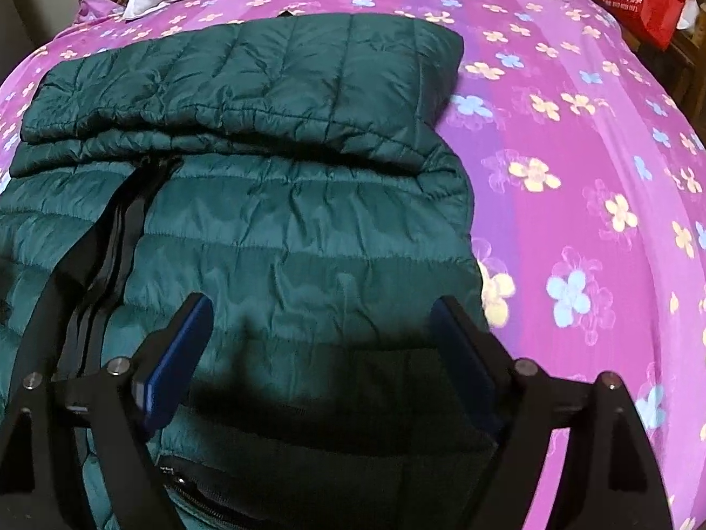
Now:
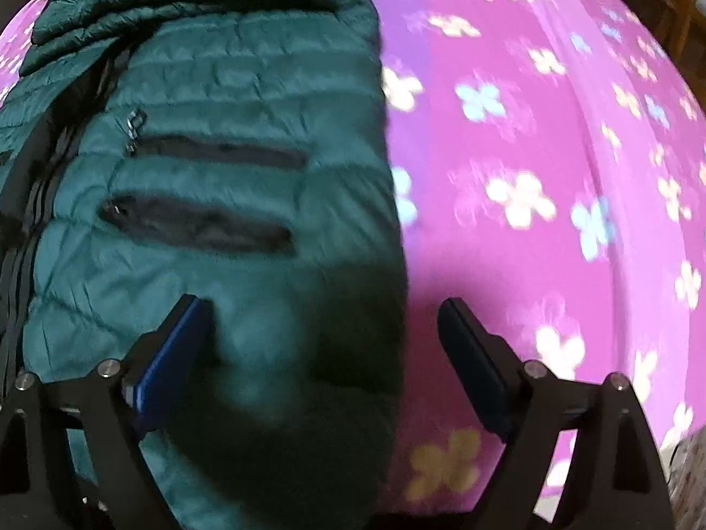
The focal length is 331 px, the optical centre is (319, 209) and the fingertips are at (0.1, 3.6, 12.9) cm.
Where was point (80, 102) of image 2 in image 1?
[88, 279]
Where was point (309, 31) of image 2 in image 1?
[390, 217]
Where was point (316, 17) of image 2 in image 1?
[394, 186]
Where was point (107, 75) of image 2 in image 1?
[117, 238]
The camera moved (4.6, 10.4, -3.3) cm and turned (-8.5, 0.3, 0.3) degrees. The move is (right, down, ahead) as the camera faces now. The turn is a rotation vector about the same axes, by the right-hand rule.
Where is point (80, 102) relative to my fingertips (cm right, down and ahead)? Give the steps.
Match in image 1: (88, 279)
Lens distortion: too large to triangulate
Depth ≈ 20.2 cm
Right of the camera ≈ -19.0 cm
Down from the camera ≈ -8.5 cm
From the fingertips = (right, down, depth) − fingertips = (-19.0, -8.5, 20.2) − (0.1, 3.6, 12.9) = (-19.1, -12.1, 7.3) cm
Would closing now pinch that exact spot? no
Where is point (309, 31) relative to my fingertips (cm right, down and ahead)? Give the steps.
Match in image 1: (390, 217)
Lens distortion: too large to triangulate
Depth ≈ 21.0 cm
Right of the camera ≈ -0.7 cm
Down from the camera ≈ -12.6 cm
From the fingertips = (right, down, depth) − fingertips = (-0.7, -12.6, 21.0) − (0.1, 3.6, 12.9) = (-0.8, -16.2, 8.1) cm
Would closing now pinch that exact spot? no
